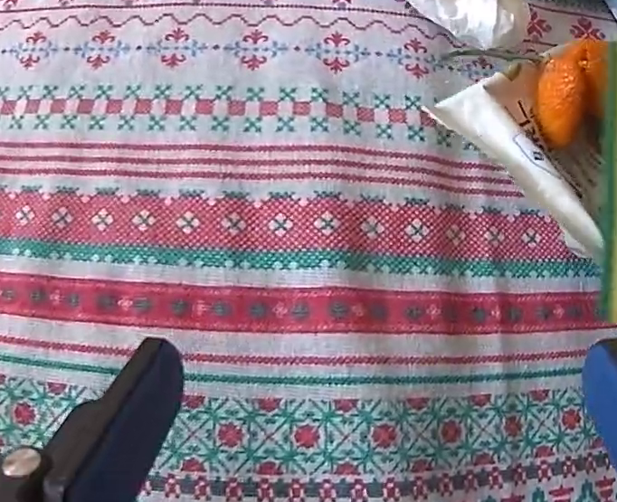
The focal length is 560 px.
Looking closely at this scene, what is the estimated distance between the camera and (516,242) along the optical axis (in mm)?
182

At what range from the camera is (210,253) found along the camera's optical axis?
0.170 meters

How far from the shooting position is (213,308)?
0.166 metres

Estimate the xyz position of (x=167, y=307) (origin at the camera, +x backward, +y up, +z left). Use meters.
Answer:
(-0.165, -0.018, 0.043)

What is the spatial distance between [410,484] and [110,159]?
0.457 ft

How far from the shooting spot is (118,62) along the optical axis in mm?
189

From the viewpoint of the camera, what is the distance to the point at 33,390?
0.155m

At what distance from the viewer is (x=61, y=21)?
193mm

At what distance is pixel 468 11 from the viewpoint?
0.184m

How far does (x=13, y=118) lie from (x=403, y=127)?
143mm

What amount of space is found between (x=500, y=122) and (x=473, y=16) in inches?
1.83

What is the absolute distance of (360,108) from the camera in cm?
18.9

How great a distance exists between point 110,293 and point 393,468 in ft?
0.326

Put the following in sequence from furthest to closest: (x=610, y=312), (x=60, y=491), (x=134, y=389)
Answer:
1. (x=610, y=312)
2. (x=134, y=389)
3. (x=60, y=491)

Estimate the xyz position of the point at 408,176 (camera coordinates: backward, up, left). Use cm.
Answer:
(-18.1, 2.5, -3.3)

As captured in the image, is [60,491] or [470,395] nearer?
[60,491]

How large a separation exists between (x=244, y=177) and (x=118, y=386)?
0.096m

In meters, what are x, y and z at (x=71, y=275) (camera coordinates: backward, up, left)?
(-0.166, -0.009, 0.076)

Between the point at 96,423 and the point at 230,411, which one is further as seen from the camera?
the point at 230,411

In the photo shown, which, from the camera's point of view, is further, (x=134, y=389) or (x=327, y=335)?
(x=327, y=335)

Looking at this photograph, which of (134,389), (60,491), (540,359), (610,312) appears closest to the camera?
(60,491)

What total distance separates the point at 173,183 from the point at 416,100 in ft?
0.292

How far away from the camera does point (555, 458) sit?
16.0 centimetres
